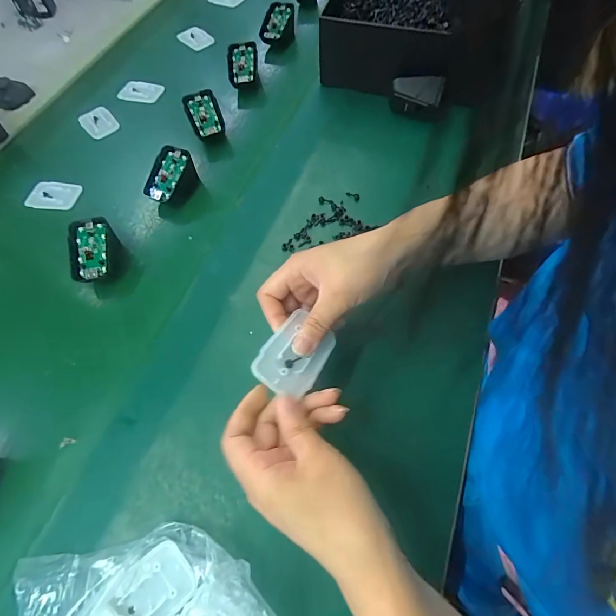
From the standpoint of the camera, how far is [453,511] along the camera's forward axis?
0.275m

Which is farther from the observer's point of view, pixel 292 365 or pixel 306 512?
pixel 292 365

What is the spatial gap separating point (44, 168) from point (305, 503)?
2.109 feet

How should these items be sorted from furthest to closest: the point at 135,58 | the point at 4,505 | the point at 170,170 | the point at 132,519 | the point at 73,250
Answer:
1. the point at 135,58
2. the point at 170,170
3. the point at 73,250
4. the point at 4,505
5. the point at 132,519

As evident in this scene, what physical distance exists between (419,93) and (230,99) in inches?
10.90

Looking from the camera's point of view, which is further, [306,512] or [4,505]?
[4,505]

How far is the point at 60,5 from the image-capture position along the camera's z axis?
2.300 feet

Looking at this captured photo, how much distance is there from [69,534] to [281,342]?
0.225 metres

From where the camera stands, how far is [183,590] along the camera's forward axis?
0.259 meters

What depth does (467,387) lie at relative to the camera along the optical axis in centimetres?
32.0

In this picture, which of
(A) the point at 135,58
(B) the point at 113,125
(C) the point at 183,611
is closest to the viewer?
(C) the point at 183,611

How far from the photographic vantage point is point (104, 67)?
1.911 feet

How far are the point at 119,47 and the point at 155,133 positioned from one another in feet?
0.636

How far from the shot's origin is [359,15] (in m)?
0.470

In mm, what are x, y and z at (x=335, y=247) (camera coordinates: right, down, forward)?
(21, -46, 267)

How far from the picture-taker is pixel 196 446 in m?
0.309

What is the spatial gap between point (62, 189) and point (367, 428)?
1.584 feet

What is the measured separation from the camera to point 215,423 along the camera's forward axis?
1.040ft

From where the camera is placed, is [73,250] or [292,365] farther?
[73,250]

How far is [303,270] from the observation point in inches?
10.66

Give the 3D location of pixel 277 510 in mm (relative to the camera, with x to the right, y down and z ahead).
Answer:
(-17, 111, 197)

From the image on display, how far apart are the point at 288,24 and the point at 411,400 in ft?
2.028

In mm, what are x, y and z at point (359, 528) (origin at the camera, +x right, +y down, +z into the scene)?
(27, 114, 186)
